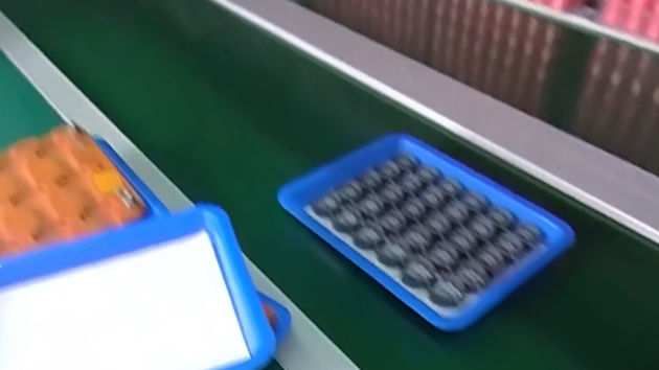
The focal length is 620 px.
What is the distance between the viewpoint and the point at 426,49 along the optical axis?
51.27 inches

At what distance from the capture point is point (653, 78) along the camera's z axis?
0.907 m

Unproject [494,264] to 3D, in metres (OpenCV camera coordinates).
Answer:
(0.138, 0.067, 0.518)

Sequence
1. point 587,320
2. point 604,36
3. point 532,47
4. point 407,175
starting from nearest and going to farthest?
point 587,320 → point 407,175 → point 604,36 → point 532,47

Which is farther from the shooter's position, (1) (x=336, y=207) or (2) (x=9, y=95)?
(2) (x=9, y=95)

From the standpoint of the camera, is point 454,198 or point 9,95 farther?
point 9,95

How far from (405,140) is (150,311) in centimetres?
30.9

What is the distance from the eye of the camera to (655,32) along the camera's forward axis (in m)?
0.878

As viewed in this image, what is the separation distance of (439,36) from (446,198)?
28.86 inches

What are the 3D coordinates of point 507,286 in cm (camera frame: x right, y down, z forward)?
(13.8, 7.9, 47.9)

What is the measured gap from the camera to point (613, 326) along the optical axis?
0.536m

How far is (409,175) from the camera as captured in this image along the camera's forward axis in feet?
2.016

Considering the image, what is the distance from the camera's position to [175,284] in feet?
1.655

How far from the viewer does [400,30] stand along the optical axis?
133.7 cm

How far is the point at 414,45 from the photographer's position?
1.318m

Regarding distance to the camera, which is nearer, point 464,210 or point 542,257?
point 542,257

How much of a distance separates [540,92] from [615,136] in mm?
155

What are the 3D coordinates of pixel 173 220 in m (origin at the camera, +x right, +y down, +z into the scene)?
(-0.121, 0.027, 0.482)

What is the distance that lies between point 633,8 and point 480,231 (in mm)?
547

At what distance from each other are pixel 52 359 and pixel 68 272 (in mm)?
81

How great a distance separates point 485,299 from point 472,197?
0.449 ft

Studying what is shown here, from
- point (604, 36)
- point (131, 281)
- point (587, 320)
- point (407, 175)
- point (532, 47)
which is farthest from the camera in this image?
point (532, 47)

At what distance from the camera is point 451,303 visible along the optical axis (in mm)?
491
